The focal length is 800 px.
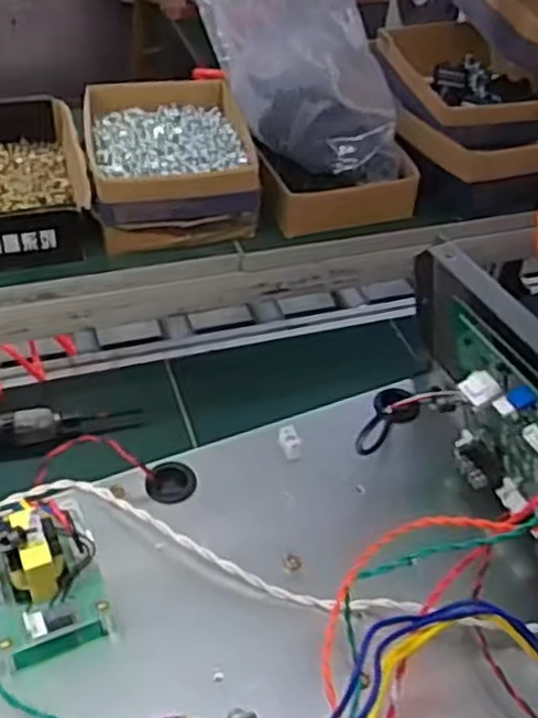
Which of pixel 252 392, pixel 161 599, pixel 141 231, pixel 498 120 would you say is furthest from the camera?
pixel 252 392

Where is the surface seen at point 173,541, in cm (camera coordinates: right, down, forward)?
(-5.2, 9.8, 44.2)

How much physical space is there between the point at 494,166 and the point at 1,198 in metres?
0.434

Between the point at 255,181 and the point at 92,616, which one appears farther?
the point at 255,181

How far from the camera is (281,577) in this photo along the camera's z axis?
0.441 meters

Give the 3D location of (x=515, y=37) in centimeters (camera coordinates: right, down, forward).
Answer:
(23.0, -30.1, 73.6)

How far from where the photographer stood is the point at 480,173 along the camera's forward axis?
2.339ft

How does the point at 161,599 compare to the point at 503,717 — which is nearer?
the point at 503,717

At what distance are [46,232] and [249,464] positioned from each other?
28.2 cm

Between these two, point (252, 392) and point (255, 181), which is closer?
point (255, 181)

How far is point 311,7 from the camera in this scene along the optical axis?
0.764 m

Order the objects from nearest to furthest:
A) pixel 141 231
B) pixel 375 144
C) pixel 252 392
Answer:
1. pixel 141 231
2. pixel 375 144
3. pixel 252 392

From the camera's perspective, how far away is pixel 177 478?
1.585 feet

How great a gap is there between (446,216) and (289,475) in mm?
364

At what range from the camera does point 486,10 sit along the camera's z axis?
0.765 metres

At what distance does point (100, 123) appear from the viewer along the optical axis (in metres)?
0.738

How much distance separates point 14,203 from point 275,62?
293 mm

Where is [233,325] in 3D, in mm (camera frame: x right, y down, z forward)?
(-57, -57, 1295)

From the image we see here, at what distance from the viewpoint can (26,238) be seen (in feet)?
2.115

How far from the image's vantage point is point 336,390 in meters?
1.051

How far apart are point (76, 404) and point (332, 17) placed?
616 millimetres

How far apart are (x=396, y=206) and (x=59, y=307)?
0.323m

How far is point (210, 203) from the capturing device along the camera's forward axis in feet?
2.202
